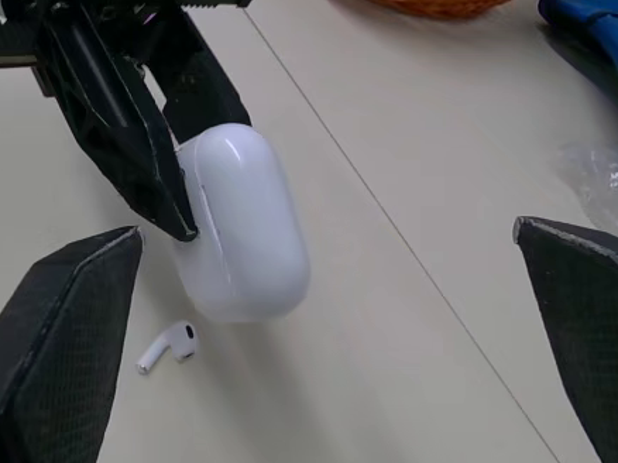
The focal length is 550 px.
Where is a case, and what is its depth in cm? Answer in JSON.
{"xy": [244, 218], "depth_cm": 13.3}
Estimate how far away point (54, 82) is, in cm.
15.9
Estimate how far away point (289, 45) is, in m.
0.433
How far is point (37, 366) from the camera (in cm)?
6.1
